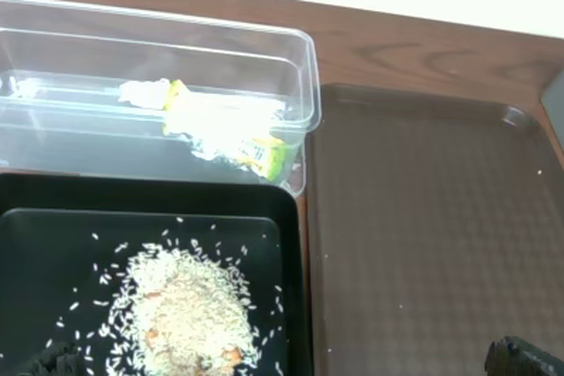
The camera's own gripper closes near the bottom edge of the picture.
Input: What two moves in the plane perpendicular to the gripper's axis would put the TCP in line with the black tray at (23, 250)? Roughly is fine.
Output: 221 millimeters left, 136 millimeters down.
